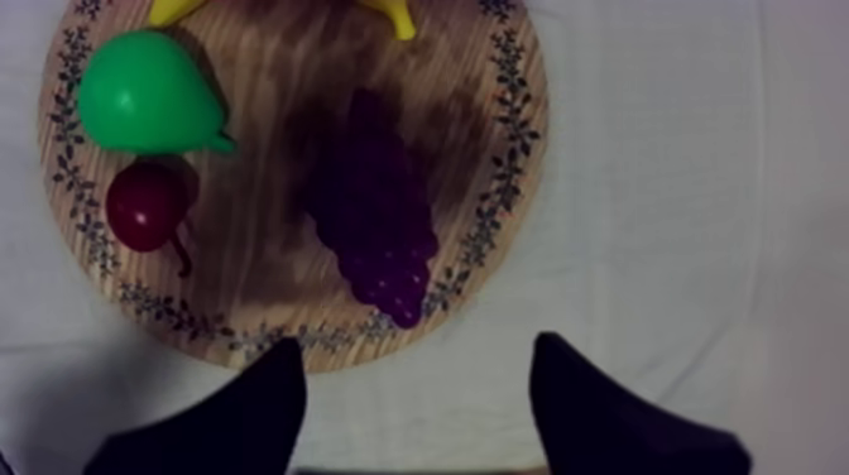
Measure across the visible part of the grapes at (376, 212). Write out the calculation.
True size ≈ 5.7 cm
Edges: (323, 243), (422, 187)
Size in pixels = √((422 − 323)² + (243 − 187)²) = 114 px
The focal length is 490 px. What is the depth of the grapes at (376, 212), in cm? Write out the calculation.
Depth = focal length × true size ÷ size in pixels = 490 × 5.7 ÷ 114 = 24.5 cm
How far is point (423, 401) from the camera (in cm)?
32.5
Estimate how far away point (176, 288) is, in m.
0.256
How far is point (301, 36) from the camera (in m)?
0.247
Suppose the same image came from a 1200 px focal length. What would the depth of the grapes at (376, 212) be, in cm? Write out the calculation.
Depth = focal length × true size ÷ size in pixels = 1200 × 5.7 ÷ 114 = 60.0 cm
